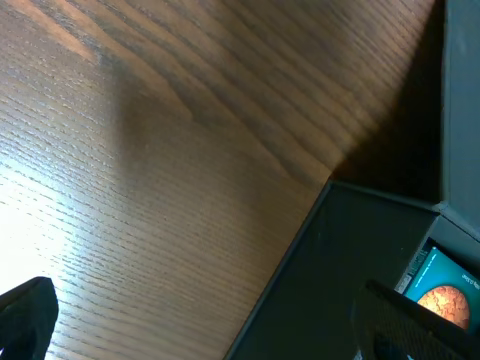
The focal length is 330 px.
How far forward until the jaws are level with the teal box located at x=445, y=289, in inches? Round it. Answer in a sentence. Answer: The remaining forward travel before the fingers are even with the teal box located at x=445, y=289 is 4 inches.
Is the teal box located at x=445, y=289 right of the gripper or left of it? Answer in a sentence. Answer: From the hand's current position, the teal box located at x=445, y=289 is to the right.
